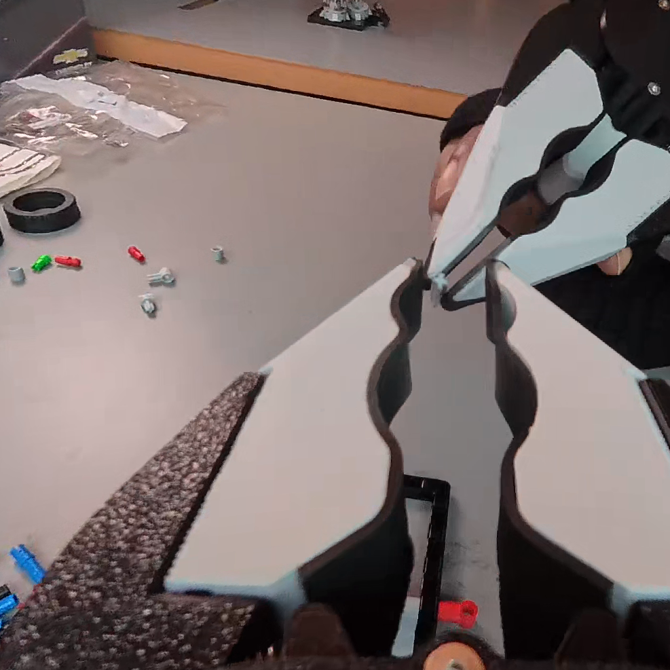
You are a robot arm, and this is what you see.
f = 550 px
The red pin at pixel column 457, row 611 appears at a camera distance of 215 mm.
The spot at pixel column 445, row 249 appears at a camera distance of 159 mm.
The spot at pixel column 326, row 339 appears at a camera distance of 107 mm.
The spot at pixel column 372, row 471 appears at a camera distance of 79 mm.
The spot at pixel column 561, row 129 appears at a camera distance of 169 mm.
